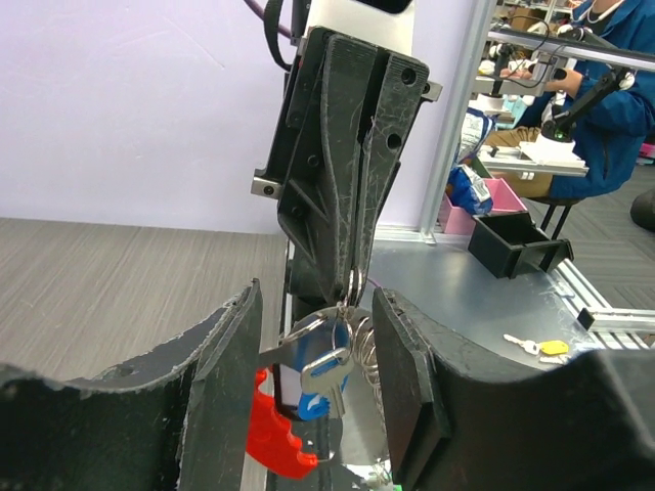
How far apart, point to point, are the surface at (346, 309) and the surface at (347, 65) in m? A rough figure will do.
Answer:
0.11 m
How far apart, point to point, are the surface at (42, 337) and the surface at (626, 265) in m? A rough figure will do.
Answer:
2.83 m
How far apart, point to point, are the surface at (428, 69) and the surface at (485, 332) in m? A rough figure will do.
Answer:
0.54 m
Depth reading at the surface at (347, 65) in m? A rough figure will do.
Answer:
I'd estimate 0.18 m.
